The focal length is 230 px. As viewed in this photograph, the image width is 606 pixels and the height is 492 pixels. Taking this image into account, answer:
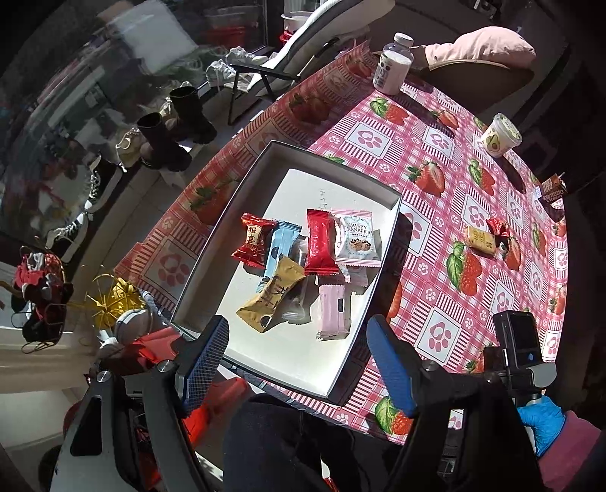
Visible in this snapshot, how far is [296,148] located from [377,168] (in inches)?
5.51

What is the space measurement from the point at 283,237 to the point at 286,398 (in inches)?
8.28

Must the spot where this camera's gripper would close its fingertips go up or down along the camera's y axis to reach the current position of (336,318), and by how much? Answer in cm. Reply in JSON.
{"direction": "down", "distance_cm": 3.8}

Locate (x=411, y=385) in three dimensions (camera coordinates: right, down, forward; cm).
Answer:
(4.0, 4.5, 6.7)

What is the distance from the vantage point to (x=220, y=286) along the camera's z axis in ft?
0.956

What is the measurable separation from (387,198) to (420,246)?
89 mm

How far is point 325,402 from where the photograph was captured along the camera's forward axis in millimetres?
260

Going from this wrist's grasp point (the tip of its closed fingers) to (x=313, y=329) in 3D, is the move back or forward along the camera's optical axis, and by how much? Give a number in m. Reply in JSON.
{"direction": "forward", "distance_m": 0.153}

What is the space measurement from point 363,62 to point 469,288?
585 millimetres

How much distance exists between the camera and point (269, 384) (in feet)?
0.864

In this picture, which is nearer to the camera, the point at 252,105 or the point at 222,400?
the point at 222,400

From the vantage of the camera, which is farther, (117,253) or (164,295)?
(117,253)

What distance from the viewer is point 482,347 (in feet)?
0.943

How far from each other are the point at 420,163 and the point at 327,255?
0.271 meters

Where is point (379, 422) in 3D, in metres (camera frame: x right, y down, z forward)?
(0.115, 0.232, 0.254)

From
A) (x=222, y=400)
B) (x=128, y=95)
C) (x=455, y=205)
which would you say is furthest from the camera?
(x=128, y=95)

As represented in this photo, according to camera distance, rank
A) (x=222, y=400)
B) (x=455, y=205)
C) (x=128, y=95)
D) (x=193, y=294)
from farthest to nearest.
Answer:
1. (x=128, y=95)
2. (x=222, y=400)
3. (x=455, y=205)
4. (x=193, y=294)

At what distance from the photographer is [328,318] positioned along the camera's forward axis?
27.2 cm

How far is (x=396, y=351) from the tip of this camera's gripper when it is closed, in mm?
62

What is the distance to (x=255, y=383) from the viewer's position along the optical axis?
270 mm

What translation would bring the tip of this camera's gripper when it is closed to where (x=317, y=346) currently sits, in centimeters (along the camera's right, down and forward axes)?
(2.5, 7.7, 14.8)

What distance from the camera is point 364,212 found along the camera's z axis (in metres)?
0.300

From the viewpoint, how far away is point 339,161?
34.8 centimetres

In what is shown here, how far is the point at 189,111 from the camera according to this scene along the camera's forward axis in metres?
0.627

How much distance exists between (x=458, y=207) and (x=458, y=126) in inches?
10.51

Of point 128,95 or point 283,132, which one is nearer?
point 283,132

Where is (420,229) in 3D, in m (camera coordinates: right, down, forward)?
(0.192, -0.044, 0.331)
